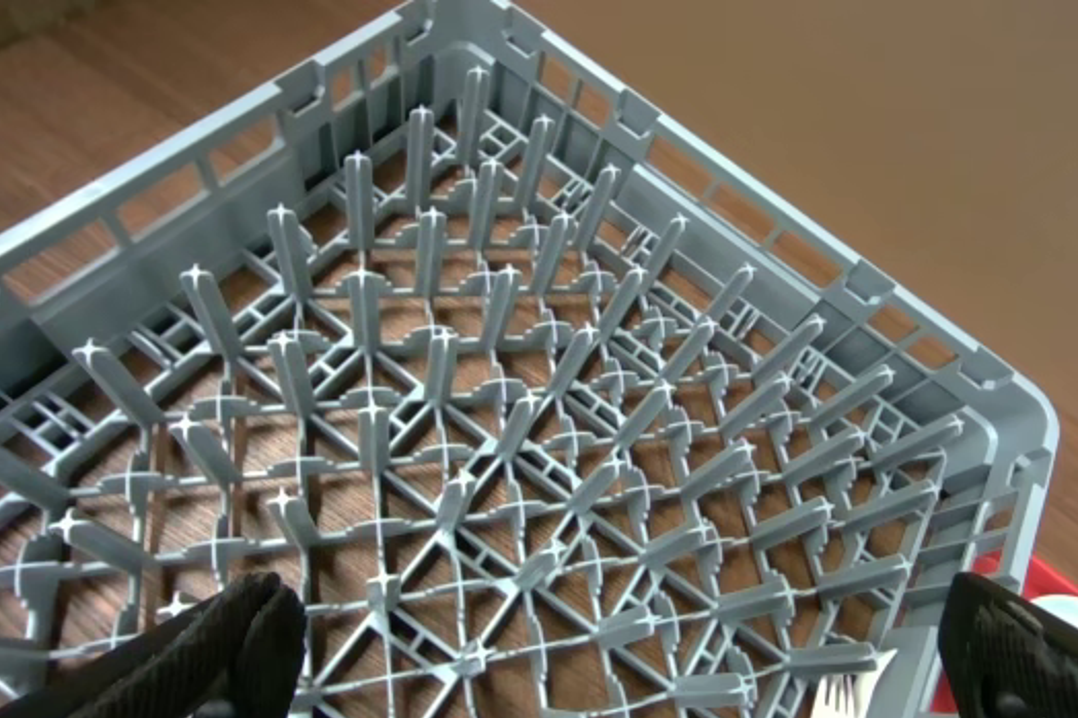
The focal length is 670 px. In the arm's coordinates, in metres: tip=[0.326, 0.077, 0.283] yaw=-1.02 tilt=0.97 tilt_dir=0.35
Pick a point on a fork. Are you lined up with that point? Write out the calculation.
Fork: at (842, 696)
Where the gripper would land if it went straight down: (455, 689)
Offset right in the picture ~ 0.219 m
Offset up in the picture ~ 0.001 m
Picture right, in the arm's axes = (cos(yaw), sin(yaw)) = (cos(-1.02), sin(-1.02)) = (0.523, -0.852)
Picture up, in the arm's axes = (-sin(yaw), cos(yaw)) = (0.852, 0.523)
Move = offset right * picture right + offset up * picture up = 0.219 * (0.523, -0.852) + 0.001 * (0.852, 0.523) = (0.115, -0.186) m
New position = tip + move = (0.326, 0.077) + (0.115, -0.186) = (0.441, -0.109) m
Distance to move = sqrt(0.115**2 + (-0.186)**2) = 0.219 m
Lined up (within 0.02 m)? 0.219 >= 0.02, so no
